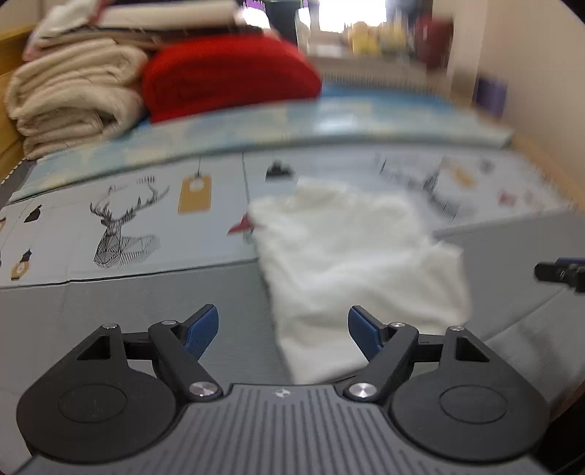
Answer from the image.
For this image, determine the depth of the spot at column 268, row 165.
about 22.0 inches
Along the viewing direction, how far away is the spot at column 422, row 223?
about 16.9 inches
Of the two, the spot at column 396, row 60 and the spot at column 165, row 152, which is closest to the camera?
the spot at column 165, row 152
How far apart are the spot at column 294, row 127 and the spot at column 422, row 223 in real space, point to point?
about 17.1 inches
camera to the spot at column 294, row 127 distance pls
about 27.1 inches
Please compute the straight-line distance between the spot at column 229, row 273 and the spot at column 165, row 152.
about 16.8 inches
